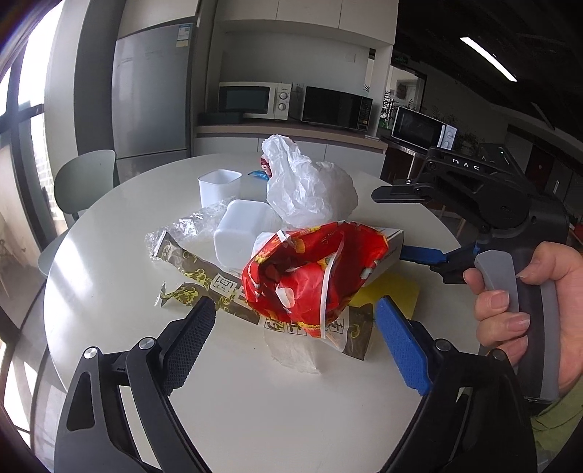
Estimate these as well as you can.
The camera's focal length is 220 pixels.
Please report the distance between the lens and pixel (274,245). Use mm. 139 mm
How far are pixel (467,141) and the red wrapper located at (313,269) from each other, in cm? 274.3 cm
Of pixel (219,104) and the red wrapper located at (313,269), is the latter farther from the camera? nope
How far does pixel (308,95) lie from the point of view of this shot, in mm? 1141 mm
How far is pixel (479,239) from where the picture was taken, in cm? 14.9 cm
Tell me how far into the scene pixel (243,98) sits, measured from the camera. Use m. 1.128 m
